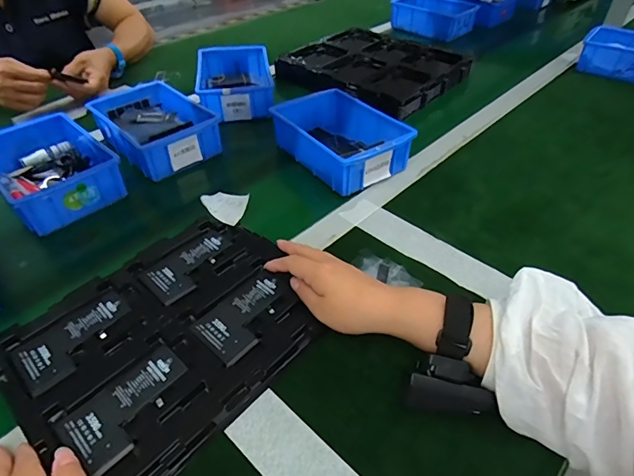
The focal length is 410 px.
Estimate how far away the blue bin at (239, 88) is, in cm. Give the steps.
Opposite edges: (195, 83), (274, 83)
Real size ≈ 14.8 cm
Size in the image = 274 − 195 = 79 px
Distance from the camera = focal length × real size ÷ size in the image = 410 × 14.8 ÷ 79 = 76.8 cm
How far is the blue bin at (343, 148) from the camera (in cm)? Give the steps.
Opposite edges: (273, 106), (400, 171)
Real size ≈ 21.3 cm
Size in the image = √((400 − 273)² + (171 − 106)²) = 143 px
Distance from the camera = focal length × real size ÷ size in the image = 410 × 21.3 ÷ 143 = 61.1 cm
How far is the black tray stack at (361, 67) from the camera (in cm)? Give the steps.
Opposite edges: (276, 75), (471, 60)
Real size ≈ 40.7 cm
Size in the image = √((471 − 276)² + (75 − 60)²) = 196 px
Distance from the camera = focal length × real size ÷ size in the image = 410 × 40.7 ÷ 196 = 85.1 cm
